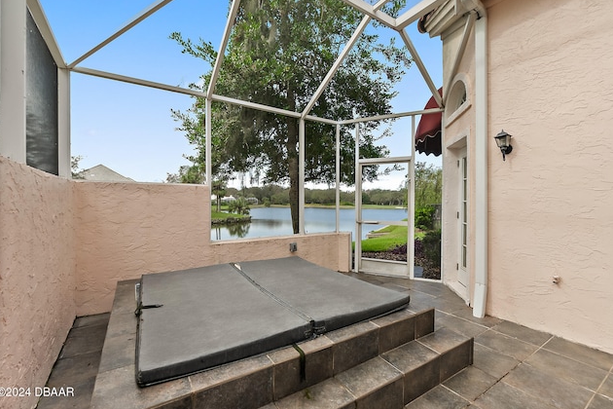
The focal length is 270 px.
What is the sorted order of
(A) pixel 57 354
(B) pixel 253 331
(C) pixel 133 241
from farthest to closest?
(C) pixel 133 241
(A) pixel 57 354
(B) pixel 253 331

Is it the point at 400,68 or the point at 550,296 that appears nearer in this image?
the point at 550,296

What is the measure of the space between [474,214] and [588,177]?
1048mm

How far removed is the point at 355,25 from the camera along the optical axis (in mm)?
3811

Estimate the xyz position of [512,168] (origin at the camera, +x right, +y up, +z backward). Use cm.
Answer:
(216, 37, -279)

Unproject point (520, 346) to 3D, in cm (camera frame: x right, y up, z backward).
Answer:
(189, -125, -237)

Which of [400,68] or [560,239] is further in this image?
[400,68]

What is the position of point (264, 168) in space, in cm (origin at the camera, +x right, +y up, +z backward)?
(-71, 60, -444)

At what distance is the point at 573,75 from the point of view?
2.38 metres

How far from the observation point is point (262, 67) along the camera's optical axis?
12.6 feet

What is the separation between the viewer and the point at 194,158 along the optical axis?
369 centimetres

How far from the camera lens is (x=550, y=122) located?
8.27 feet

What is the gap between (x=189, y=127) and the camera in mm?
3655

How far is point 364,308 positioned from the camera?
205 centimetres

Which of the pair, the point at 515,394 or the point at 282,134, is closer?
the point at 515,394

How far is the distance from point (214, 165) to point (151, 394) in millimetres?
3081

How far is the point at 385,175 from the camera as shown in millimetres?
4670

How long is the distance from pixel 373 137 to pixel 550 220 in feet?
9.25

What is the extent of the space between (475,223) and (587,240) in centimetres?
93

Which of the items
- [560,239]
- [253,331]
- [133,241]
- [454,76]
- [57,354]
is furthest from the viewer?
[454,76]

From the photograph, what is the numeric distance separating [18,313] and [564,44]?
14.5ft

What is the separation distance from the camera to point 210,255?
3.62 meters

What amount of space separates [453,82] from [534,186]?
74.2 inches
